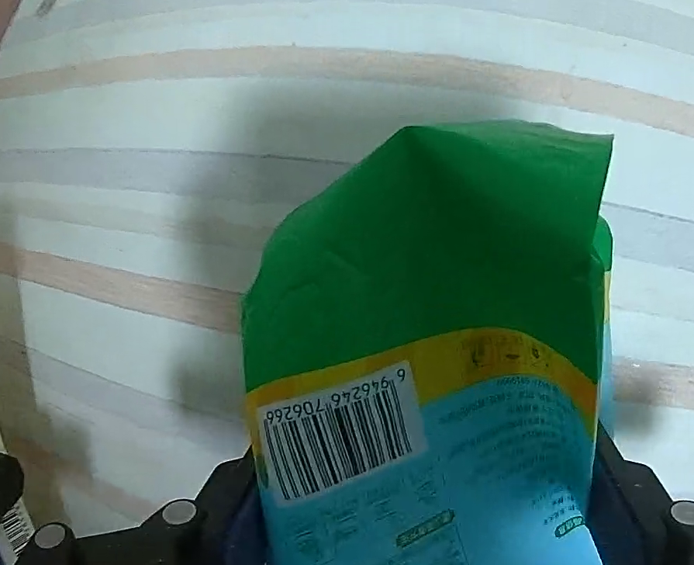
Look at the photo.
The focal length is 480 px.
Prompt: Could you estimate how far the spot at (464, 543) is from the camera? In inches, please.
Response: 3.2 inches

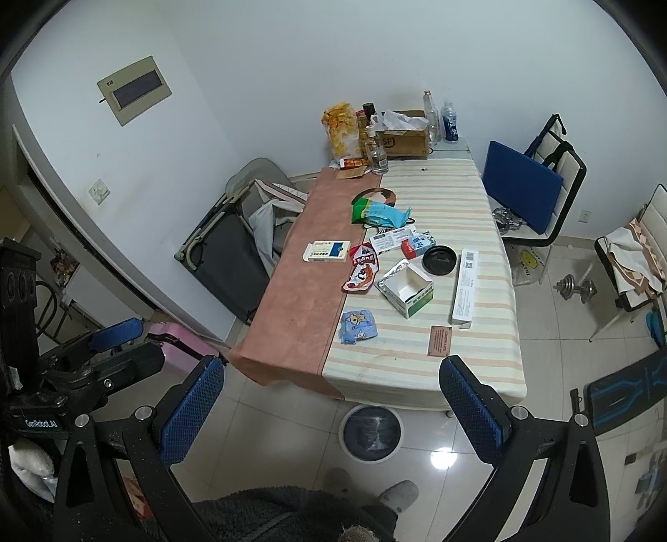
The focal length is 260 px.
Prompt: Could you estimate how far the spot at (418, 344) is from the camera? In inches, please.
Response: 21.1 inches

